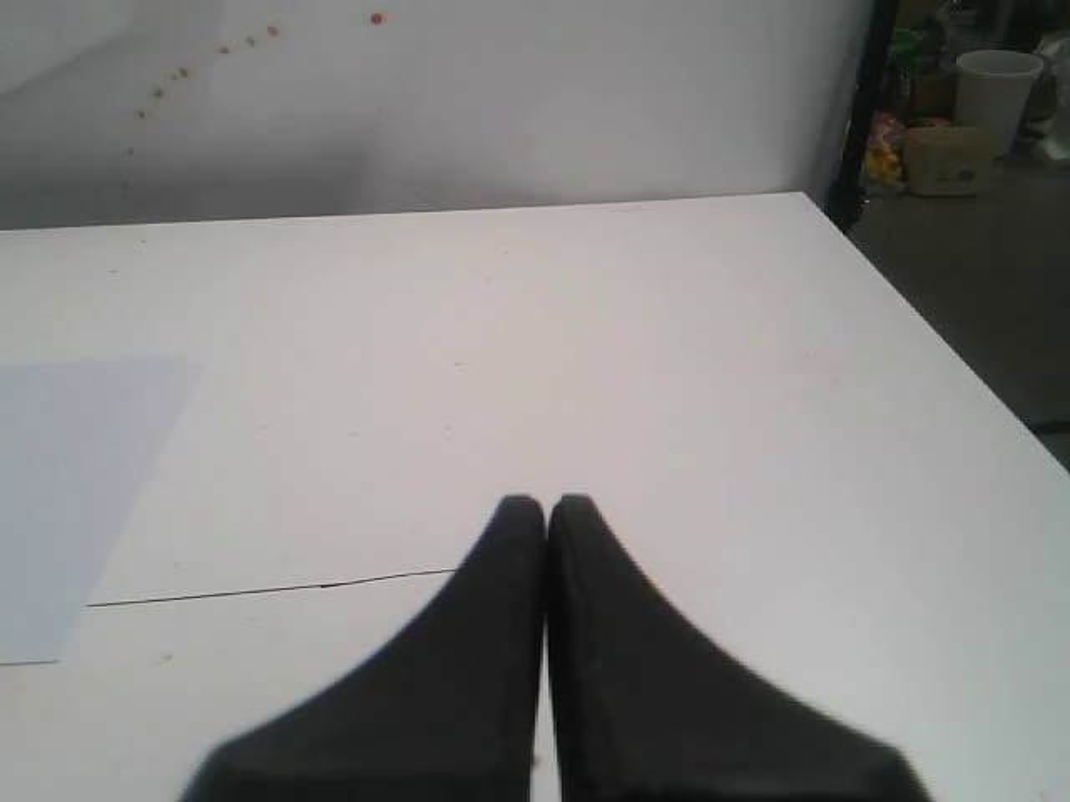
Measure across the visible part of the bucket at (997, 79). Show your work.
Physical size ≈ 22.7 cm
Opposite edges: (959, 82), (1024, 108)
Apparent size = √((1024 - 959)² + (108 - 82)²) = 70 px
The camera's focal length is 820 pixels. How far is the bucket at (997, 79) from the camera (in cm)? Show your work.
Distance = focal length × physical size / apparent size = 820 × 22.7 / 70 = 265.9 cm
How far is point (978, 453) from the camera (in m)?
0.416
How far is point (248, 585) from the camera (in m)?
0.349
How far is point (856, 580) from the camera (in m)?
0.348
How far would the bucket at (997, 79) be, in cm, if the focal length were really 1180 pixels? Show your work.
Distance = focal length × physical size / apparent size = 1180 × 22.7 / 70 = 382.7 cm
